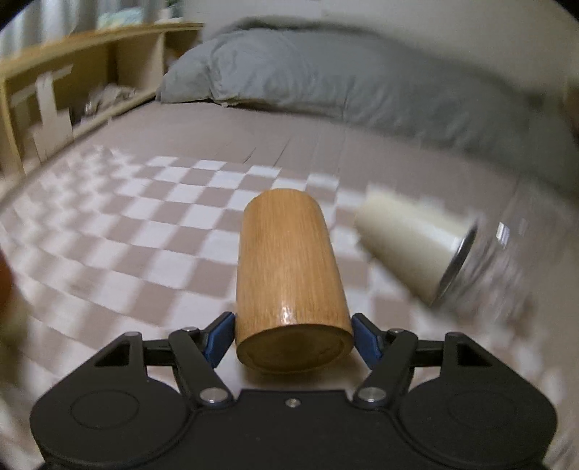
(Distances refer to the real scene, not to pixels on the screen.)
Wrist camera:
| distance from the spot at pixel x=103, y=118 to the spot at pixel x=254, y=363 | 35 inches |
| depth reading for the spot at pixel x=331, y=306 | 5 inches |
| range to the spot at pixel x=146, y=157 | 15 inches |
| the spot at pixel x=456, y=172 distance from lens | 26 inches |
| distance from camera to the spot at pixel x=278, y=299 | 5 inches |
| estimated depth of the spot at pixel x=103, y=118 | 24 inches |
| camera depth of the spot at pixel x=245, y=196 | 12 inches |
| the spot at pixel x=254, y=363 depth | 5 inches |
